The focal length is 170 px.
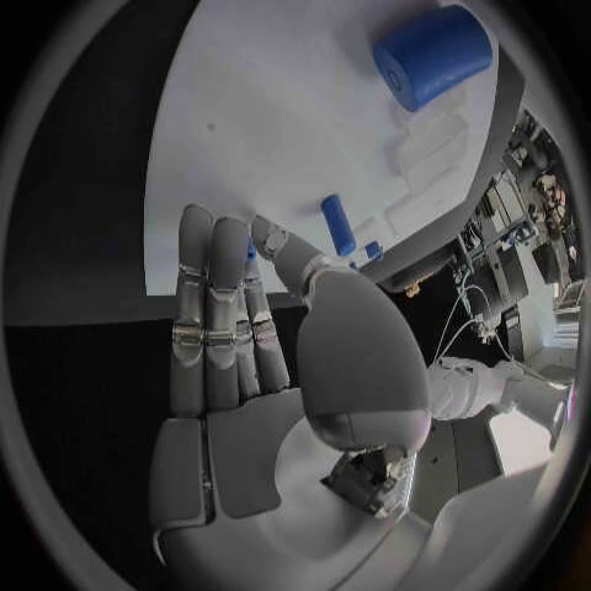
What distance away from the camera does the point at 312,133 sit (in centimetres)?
8.3

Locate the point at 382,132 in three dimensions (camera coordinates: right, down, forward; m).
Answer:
(0.066, -0.094, 0.086)

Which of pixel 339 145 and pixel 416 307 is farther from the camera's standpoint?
pixel 416 307

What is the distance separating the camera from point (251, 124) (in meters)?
0.07

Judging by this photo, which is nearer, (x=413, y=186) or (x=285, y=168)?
(x=285, y=168)

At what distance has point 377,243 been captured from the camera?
23.7cm

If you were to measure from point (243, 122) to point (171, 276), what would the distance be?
14.9cm

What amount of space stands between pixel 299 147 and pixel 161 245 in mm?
125

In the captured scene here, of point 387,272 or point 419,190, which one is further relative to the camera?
point 387,272

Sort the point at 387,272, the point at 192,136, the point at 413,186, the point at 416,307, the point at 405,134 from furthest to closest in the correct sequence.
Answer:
the point at 416,307
the point at 387,272
the point at 413,186
the point at 405,134
the point at 192,136

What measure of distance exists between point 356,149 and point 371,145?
0.043 feet

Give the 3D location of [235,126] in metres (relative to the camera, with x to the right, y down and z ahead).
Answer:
(-0.029, -0.072, 0.068)

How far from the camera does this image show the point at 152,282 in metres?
0.15

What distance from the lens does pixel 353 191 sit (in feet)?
0.45

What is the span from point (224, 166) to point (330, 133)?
69 mm

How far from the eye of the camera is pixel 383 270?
514 mm

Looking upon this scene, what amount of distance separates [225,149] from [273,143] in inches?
1.13

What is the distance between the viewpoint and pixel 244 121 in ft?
0.22

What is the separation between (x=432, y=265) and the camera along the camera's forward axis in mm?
1024

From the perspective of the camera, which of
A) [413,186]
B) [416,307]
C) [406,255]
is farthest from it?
[416,307]

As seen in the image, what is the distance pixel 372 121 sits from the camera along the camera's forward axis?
0.259 feet

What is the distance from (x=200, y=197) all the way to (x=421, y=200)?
0.828 feet

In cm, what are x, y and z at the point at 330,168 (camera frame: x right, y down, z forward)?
(3.0, -7.7, 10.9)
